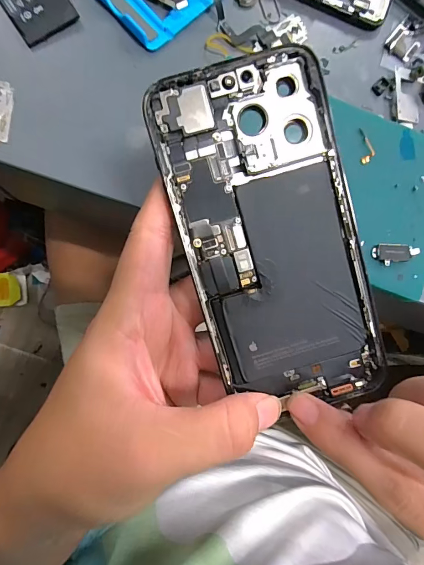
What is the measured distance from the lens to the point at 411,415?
12.2 cm

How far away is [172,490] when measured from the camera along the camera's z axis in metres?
0.311

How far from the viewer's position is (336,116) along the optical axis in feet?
0.757

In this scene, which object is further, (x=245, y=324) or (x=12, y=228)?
(x=12, y=228)

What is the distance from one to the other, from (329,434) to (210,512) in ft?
0.646

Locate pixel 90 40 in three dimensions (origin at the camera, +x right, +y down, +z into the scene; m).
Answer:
(-0.080, -0.158, 0.237)

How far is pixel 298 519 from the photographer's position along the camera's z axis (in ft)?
1.003

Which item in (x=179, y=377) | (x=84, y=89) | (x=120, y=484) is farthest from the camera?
(x=84, y=89)

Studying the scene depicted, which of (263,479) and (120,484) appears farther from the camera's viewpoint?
(263,479)

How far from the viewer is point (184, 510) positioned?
0.296 meters

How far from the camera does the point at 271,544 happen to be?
0.272 metres

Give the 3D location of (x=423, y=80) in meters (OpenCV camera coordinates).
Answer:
(0.150, -0.143, 0.257)

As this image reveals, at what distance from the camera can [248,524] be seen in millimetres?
275

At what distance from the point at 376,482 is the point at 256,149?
0.144 meters

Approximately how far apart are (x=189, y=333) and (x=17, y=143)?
16.4 centimetres

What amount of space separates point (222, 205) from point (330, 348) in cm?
8.4

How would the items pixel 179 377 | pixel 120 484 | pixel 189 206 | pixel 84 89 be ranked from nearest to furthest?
pixel 120 484 → pixel 189 206 → pixel 179 377 → pixel 84 89

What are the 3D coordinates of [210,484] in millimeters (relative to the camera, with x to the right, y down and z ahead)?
(-1, 179, 321)

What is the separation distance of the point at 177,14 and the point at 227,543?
36.5cm

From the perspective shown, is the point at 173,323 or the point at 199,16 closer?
the point at 173,323

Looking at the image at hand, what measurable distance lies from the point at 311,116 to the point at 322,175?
0.027 meters

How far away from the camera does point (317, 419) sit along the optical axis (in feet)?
0.520

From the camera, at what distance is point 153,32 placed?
238mm
